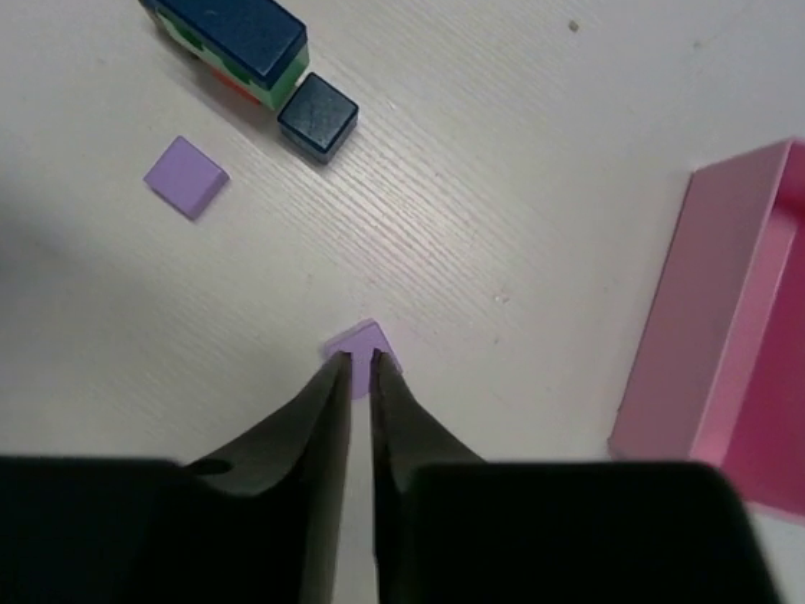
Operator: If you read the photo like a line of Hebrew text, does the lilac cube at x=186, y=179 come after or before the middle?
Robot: after
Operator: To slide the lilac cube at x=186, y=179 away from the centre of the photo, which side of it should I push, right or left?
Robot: right
